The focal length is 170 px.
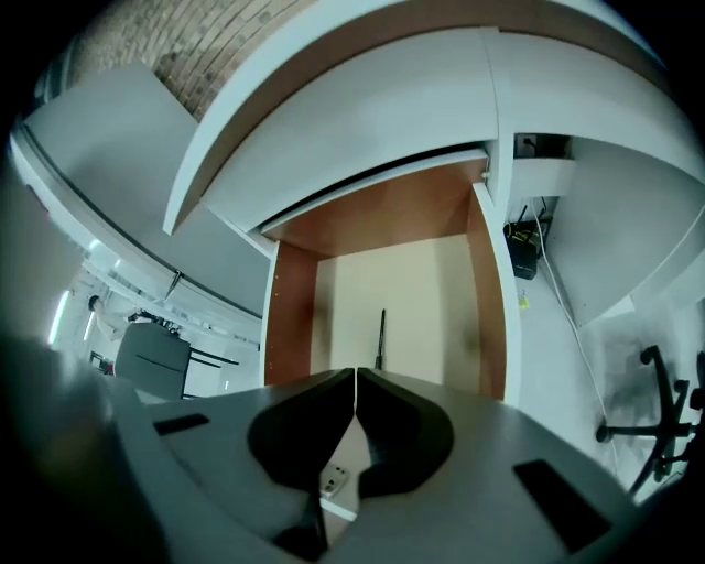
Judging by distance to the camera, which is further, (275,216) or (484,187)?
(275,216)

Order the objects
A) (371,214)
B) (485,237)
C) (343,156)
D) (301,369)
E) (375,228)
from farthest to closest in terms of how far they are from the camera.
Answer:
(301,369) > (375,228) > (371,214) > (485,237) > (343,156)

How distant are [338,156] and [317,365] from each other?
0.998 ft

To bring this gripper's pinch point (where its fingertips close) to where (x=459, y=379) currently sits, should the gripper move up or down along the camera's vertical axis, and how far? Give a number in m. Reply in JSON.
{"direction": "down", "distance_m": 0.069}

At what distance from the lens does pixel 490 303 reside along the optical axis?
13.8cm

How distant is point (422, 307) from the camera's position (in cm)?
22.3

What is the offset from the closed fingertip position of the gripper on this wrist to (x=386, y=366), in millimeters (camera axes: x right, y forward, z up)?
(52, 120, -65)

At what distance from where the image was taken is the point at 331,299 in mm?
300

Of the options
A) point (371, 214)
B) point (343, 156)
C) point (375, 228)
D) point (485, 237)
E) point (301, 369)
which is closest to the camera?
point (343, 156)

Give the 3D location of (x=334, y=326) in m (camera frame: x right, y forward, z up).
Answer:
(-0.036, 0.283, -0.071)

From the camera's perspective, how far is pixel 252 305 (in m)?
0.568

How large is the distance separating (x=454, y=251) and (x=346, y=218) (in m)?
0.160

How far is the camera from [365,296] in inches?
10.60

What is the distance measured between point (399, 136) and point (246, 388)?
4.979ft

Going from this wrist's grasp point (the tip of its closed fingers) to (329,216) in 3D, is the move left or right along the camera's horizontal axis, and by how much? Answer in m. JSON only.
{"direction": "left", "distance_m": 0.025}

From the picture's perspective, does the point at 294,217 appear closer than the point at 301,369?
Yes

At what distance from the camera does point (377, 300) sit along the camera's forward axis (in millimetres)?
258

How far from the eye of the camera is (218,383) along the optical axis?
117.2cm

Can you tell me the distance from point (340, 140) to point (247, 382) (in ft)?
4.799

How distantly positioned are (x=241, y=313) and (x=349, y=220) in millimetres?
548

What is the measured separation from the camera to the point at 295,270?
0.921ft

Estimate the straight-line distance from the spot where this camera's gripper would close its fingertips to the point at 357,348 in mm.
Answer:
155

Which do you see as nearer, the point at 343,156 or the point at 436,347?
the point at 343,156

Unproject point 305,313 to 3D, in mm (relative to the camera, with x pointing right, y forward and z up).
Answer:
(-90, 293, -51)

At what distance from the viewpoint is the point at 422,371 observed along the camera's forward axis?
7.97 inches

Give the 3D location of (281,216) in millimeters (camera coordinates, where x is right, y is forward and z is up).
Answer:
(-100, 206, 95)

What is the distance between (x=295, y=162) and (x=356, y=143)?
5.1 centimetres
